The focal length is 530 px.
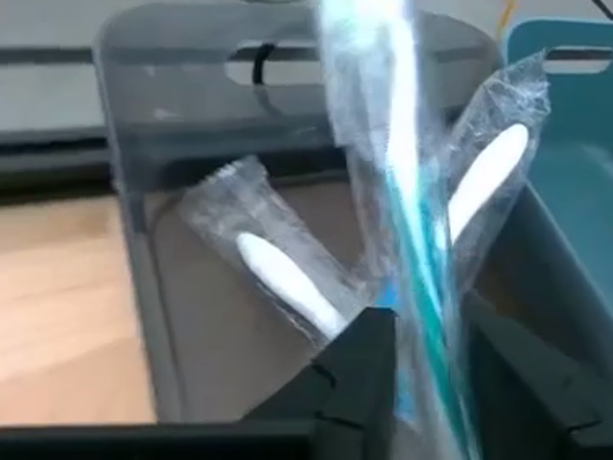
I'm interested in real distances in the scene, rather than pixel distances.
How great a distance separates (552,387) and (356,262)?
160mm

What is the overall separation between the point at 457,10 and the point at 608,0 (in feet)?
3.580

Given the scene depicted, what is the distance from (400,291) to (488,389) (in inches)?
0.99

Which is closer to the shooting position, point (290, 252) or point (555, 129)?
point (290, 252)

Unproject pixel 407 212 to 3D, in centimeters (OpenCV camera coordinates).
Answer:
(2.0, -0.3, 10.2)

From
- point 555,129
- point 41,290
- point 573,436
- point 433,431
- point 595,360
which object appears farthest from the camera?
point 555,129

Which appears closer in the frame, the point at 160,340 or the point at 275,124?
the point at 160,340

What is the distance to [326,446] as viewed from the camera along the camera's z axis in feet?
0.125

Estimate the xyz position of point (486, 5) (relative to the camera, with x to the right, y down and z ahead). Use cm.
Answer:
(82.6, -103.0, 231.3)

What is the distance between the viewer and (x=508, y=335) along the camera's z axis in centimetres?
8.3

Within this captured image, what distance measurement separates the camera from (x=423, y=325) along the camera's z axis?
0.096 meters

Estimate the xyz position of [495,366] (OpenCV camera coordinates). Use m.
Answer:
(0.030, 0.021, 0.080)

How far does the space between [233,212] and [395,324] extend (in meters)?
0.127

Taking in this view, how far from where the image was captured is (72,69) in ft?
5.126

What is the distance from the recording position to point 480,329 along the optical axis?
88mm

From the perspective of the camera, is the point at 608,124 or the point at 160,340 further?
the point at 608,124

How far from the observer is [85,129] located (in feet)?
0.685

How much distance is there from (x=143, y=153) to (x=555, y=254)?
6.21 inches

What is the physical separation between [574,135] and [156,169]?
0.223 metres

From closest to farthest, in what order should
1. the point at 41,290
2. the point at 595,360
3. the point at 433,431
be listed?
1. the point at 433,431
2. the point at 595,360
3. the point at 41,290

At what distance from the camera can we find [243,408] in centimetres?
18.0

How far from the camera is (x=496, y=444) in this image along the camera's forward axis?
8.0 centimetres

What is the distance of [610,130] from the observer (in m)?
0.281
